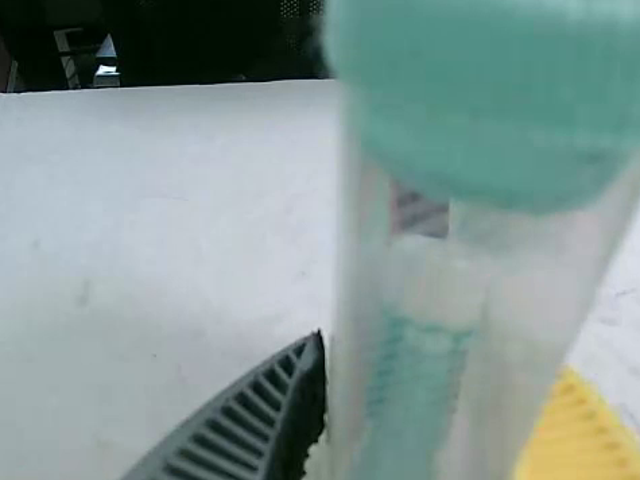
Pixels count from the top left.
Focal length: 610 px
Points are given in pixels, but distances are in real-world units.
Measured point to point, pixel (4, 390) and pixel (573, 406) are 0.252 m apart.
Along the camera's viewing axis, pixel (196, 146) is 0.420 m out.
Pixel (4, 390) has a depth from the camera of 0.278 m.
